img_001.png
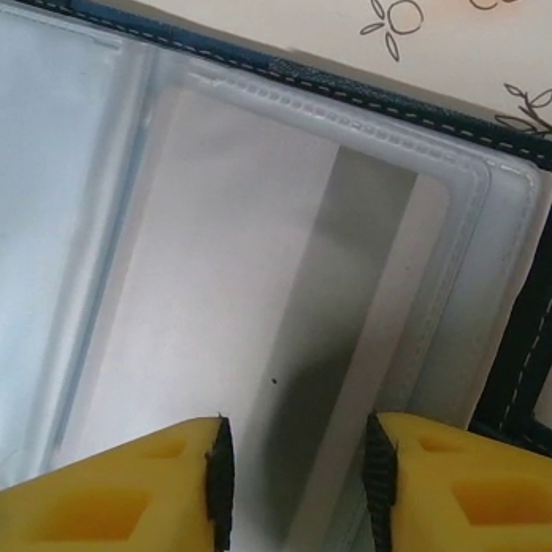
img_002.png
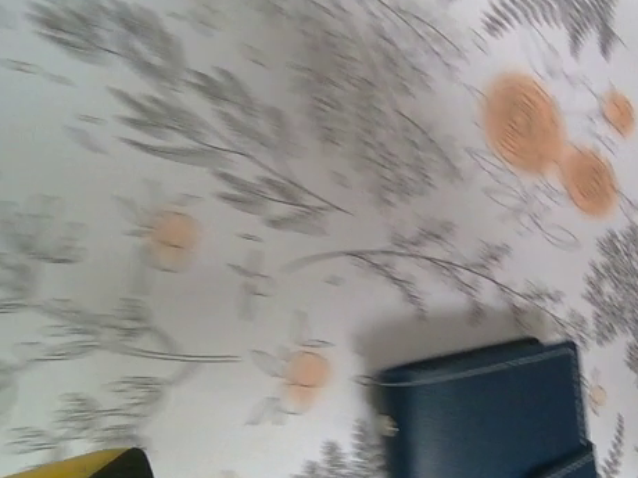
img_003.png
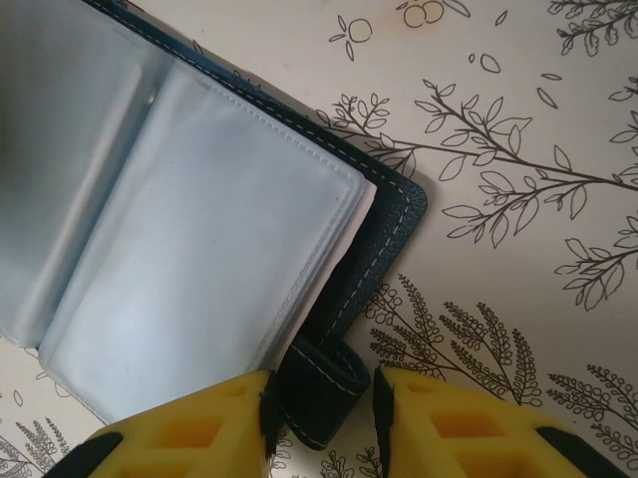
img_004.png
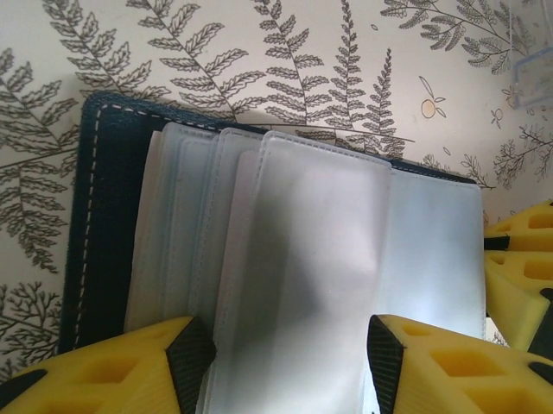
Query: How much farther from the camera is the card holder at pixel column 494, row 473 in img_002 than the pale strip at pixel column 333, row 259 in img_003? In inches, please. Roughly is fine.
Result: 3 inches
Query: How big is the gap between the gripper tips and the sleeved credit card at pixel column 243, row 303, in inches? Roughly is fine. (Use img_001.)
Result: 1 inch
